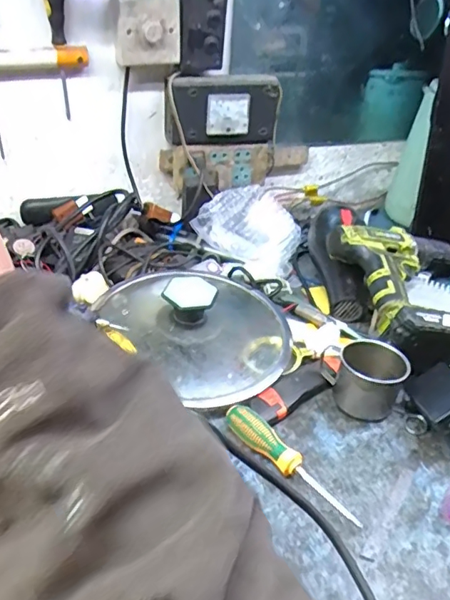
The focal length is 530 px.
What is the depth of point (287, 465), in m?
0.48
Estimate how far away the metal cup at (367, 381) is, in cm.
56.7
